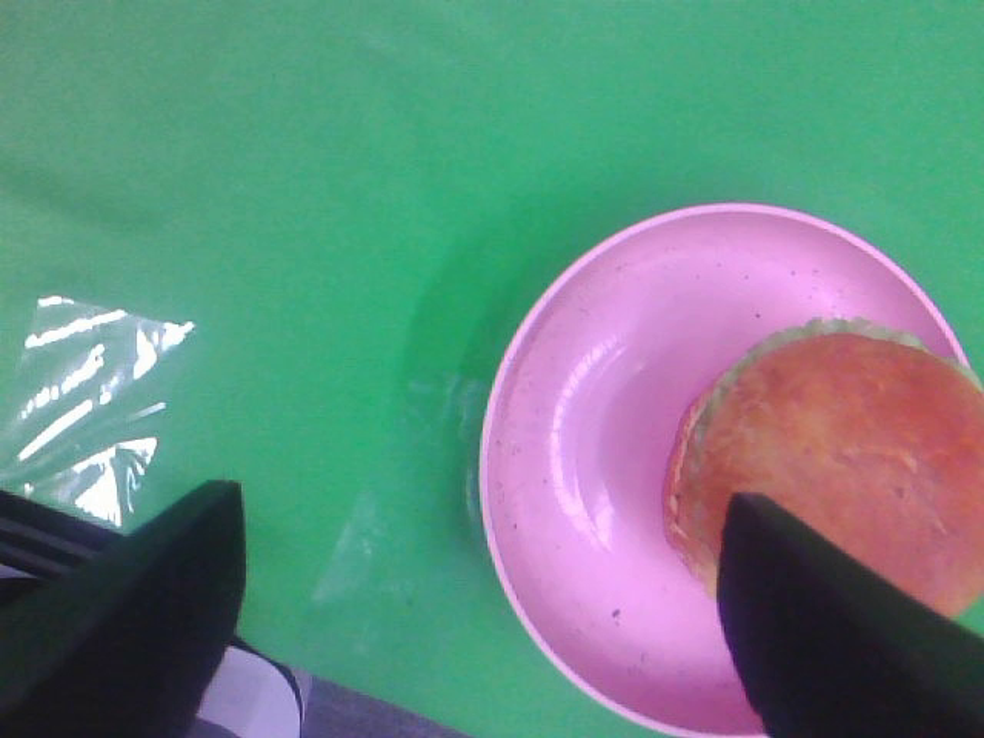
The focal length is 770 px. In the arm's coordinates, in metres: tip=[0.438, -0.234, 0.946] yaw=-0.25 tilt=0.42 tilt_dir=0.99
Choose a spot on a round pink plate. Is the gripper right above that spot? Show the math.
Round pink plate: pixel (600, 415)
Spot straight below the gripper: (412, 431)
Offset right in the picture ≈ 0.077 m
Offset up in the picture ≈ 0.006 m
Picture right, in the arm's axes = (cos(yaw), sin(yaw)) = (cos(-0.25), sin(-0.25)) = (0.969, -0.247)
Picture up, in the arm's axes = (-sin(yaw), cos(yaw)) = (0.247, 0.969)
Move = offset right × picture right + offset up × picture up = 0.077 × (0.969, -0.247) + 0.006 × (0.247, 0.969) = (0.076, -0.013) m
Target = tip + move = (0.438, -0.234) + (0.076, -0.013) = (0.514, -0.247) m
Distance to move = √(0.076² + (-0.013)²) = 0.077 m
Lined up (within 0.02 m)? 0.077 ≥ 0.02, so no
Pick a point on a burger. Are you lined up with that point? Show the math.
Burger: pixel (838, 454)
Spot straight below the gripper: (412, 431)
Offset right in the picture ≈ 0.121 m
Offset up in the picture ≈ 0.001 m
Picture right, in the arm's axes = (cos(yaw), sin(yaw)) = (cos(-0.25), sin(-0.25)) = (0.969, -0.247)
Picture up, in the arm's axes = (-sin(yaw), cos(yaw)) = (0.247, 0.969)
Move = offset right × picture right + offset up × picture up = 0.121 × (0.969, -0.247) + 0.001 × (0.247, 0.969) = (0.117, -0.029) m
Target = tip + move = (0.438, -0.234) + (0.117, -0.029) = (0.555, -0.263) m
Distance to move = √(0.117² + (-0.029)²) = 0.121 m
Lined up (within 0.02 m)? 0.121 ≥ 0.02, so no
